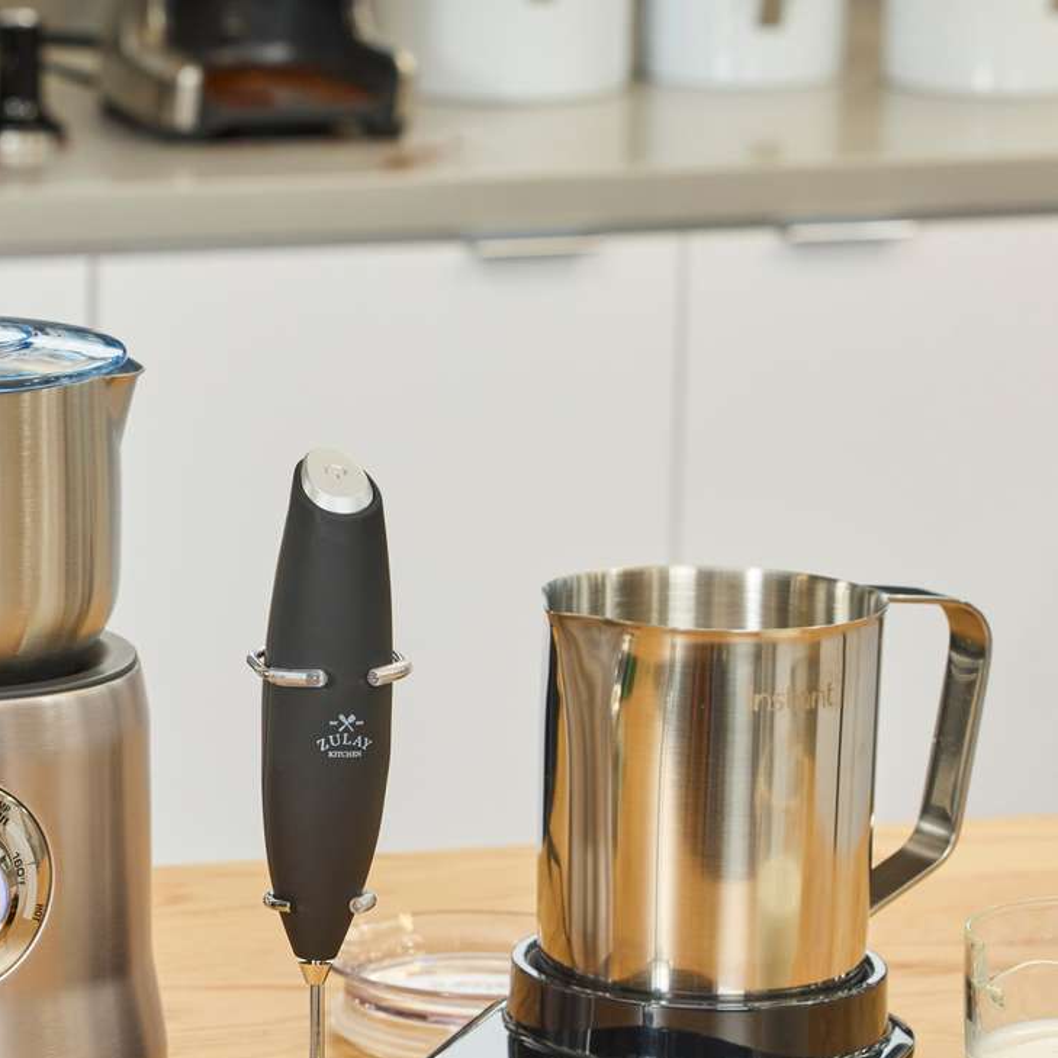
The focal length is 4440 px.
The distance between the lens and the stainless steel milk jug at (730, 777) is 123 centimeters.
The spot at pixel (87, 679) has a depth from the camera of 125 centimeters.
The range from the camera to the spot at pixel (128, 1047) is 126 centimeters.
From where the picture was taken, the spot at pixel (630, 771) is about 124 centimeters away.
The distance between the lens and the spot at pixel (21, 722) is 123 centimeters.
